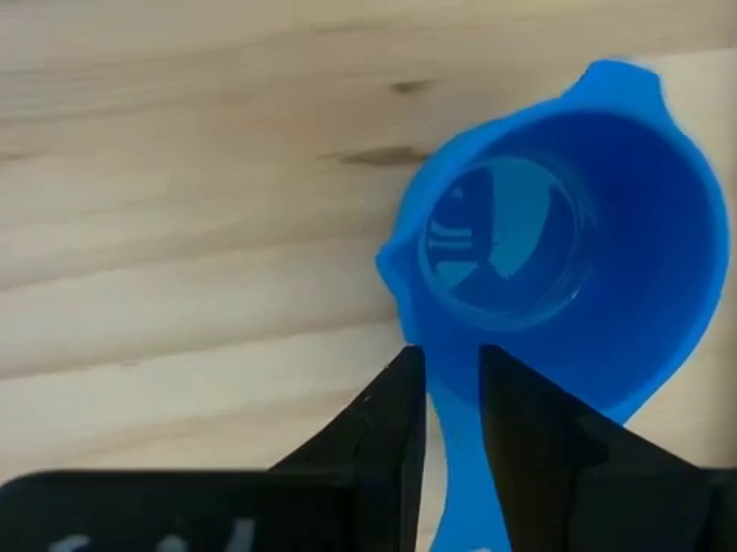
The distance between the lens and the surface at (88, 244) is 0.149 m.
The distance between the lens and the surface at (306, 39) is 0.139 m.
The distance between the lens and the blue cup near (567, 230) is 0.159 m.
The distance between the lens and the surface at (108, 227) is 0.148 m.
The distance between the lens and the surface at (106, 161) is 0.143 m.
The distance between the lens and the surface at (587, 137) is 0.124 m.
